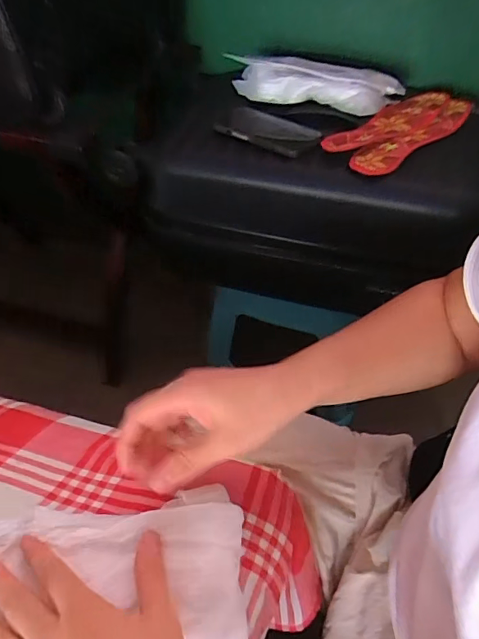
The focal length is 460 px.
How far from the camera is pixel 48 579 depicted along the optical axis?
0.298 metres

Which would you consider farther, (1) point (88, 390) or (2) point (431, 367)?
(1) point (88, 390)

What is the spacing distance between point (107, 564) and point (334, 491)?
247 mm

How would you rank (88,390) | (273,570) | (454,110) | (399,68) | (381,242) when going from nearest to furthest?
(273,570) → (381,242) → (454,110) → (399,68) → (88,390)

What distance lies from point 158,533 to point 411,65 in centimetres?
85.3

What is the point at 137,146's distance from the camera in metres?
0.680

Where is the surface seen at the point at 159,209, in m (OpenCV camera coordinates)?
(-0.120, -0.166, 0.701)

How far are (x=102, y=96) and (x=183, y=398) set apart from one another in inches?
21.33

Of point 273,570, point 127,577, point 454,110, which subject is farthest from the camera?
point 454,110

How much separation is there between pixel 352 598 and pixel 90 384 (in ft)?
2.615

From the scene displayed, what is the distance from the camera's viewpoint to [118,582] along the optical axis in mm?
318

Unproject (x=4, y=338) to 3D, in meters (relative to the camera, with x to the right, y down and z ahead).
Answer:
(-0.569, 0.046, 1.137)

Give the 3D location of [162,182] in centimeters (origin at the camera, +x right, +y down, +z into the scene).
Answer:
(-11.1, -19.8, 67.1)

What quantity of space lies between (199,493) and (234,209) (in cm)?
42.1

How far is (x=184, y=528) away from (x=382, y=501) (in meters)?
0.237

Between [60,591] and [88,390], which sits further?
[88,390]

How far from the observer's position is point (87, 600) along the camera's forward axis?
0.286 metres

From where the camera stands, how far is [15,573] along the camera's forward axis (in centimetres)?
31.6

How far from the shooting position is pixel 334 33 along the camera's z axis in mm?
872

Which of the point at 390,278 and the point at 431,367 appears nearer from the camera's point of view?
the point at 431,367

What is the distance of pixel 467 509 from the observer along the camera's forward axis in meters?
0.269

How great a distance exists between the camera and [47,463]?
42.2cm

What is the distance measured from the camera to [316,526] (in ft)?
1.521
